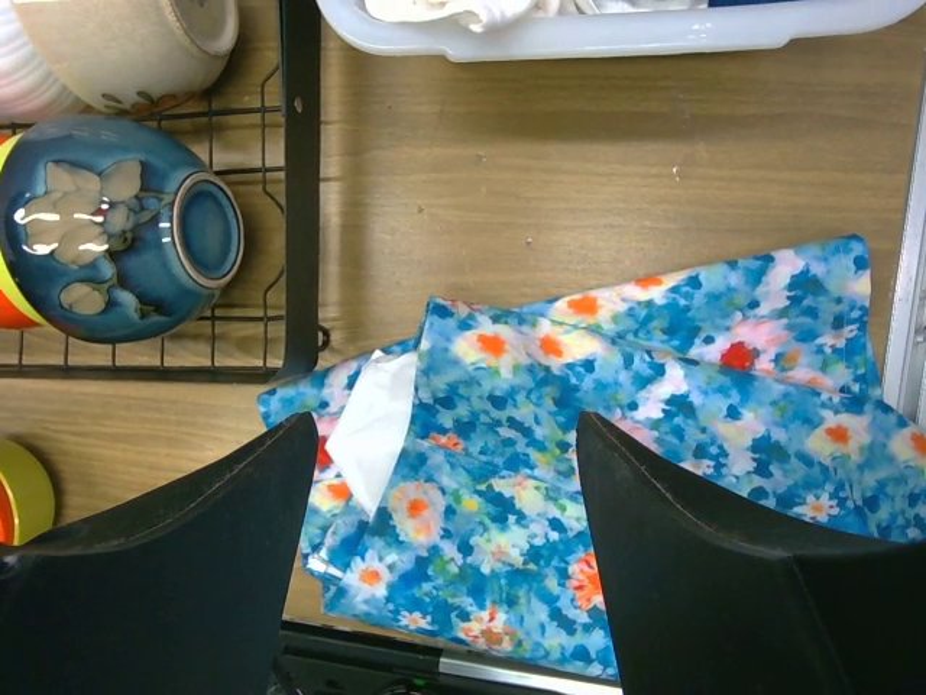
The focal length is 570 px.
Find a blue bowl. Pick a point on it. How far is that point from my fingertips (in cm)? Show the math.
Where the fingertips would meet: at (443, 425), depth ≈ 14.9 cm
Blue bowl: at (123, 235), depth ≈ 26.2 cm
Forward = object depth - fingertip depth = 26.2 - 14.9 = 11.3 cm
Right of the fingertips ≈ -15.4 cm
Down from the fingertips ≈ -7.3 cm
Total distance = √(forward² + right² + down²) = √(11.3² + (-15.4)² + (-7.3)²) = 20.4 cm
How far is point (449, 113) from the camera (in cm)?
35.2
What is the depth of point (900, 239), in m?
0.32
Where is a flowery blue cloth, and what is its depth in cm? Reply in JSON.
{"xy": [734, 365], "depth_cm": 33.3}
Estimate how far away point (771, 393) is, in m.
0.32
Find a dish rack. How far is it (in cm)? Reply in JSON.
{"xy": [233, 325], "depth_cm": 38.0}
